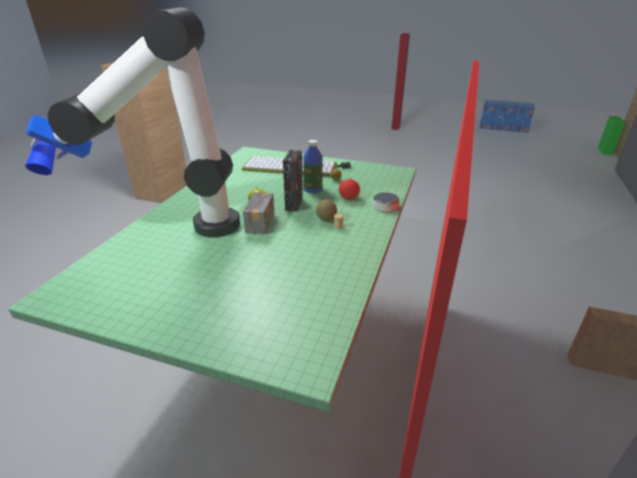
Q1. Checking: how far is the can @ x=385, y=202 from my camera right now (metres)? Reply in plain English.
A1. Measured from the camera, the can @ x=385, y=202 is 1.33 meters away.

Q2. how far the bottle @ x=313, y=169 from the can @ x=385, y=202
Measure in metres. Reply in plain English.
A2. The distance separating the bottle @ x=313, y=169 and the can @ x=385, y=202 is roughly 0.28 meters.

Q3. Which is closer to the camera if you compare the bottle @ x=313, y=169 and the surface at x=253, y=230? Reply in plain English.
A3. Between the bottle @ x=313, y=169 and the surface at x=253, y=230, the one more in the foreground is the surface at x=253, y=230.

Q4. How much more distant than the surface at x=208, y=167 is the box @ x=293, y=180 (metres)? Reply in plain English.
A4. Relative to the surface at x=208, y=167, the box @ x=293, y=180 is further back by 0.19 meters.

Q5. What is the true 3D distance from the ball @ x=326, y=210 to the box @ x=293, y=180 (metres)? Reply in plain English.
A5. Straight-line distance, the ball @ x=326, y=210 to the box @ x=293, y=180: 0.15 meters.

